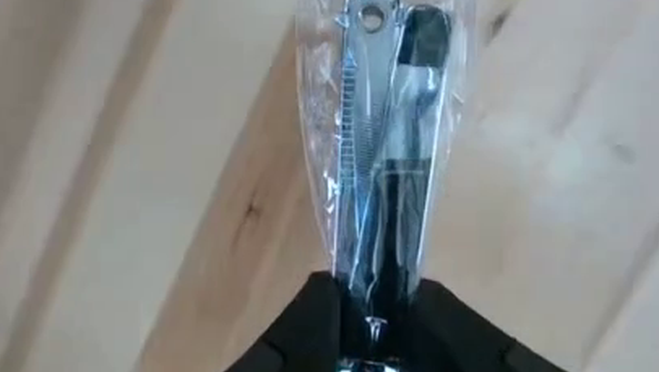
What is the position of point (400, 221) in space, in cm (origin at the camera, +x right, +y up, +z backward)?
(1.3, -0.7, -9.9)

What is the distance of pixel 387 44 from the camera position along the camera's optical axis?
0.099 m

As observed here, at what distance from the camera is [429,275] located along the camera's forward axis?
0.552ft

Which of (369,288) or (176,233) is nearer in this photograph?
(369,288)

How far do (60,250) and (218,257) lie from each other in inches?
2.09

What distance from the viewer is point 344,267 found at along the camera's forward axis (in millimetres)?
100

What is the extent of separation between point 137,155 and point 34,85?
39 mm

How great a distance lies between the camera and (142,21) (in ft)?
0.531

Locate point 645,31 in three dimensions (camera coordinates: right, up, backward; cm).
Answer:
(9.3, 4.5, -15.7)

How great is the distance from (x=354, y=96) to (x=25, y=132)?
0.123 metres

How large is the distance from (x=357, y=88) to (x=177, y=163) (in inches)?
3.43

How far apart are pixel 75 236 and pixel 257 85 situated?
0.078 meters

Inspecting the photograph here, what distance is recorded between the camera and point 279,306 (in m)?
0.172

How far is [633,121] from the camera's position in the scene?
0.525 ft

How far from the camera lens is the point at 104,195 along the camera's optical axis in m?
0.169

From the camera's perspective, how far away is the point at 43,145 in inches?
6.61

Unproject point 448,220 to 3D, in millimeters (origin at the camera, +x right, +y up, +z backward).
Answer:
(37, -11, -166)

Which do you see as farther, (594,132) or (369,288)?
(594,132)

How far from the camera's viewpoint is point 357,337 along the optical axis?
0.316 ft

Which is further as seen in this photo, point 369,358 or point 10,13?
point 10,13

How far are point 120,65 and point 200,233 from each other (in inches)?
2.27
